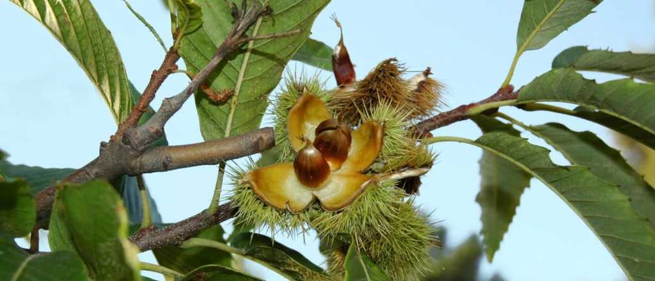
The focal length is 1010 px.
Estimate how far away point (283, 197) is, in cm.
43.8
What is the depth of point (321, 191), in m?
0.44
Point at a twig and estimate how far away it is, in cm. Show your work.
Pixel: (466, 111)
Endpoints: (414, 131), (516, 91)
Size in the image = sqrt((516 - 414)^2 + (131 - 91)^2) = 110 px
Actual size ≈ 5.2 cm
Depth = focal length * actual size / size in the image = 1010 * 5.2 / 110 = 47.7 cm
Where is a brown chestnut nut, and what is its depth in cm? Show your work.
Pixel: (311, 167)
Endpoints: (306, 140), (316, 188)
Size in the image = sqrt((316 - 306)^2 + (188 - 140)^2) = 49 px
Actual size ≈ 2.1 cm
Depth = focal length * actual size / size in the image = 1010 * 2.1 / 49 = 43.3 cm
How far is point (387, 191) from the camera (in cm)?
43.3
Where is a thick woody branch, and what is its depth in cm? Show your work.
Pixel: (201, 152)
Endpoints: (130, 166), (274, 138)
Size in the image = sqrt((274 - 130)^2 + (166 - 138)^2) = 147 px
Actual size ≈ 6.3 cm
Depth = focal length * actual size / size in the image = 1010 * 6.3 / 147 = 43.3 cm
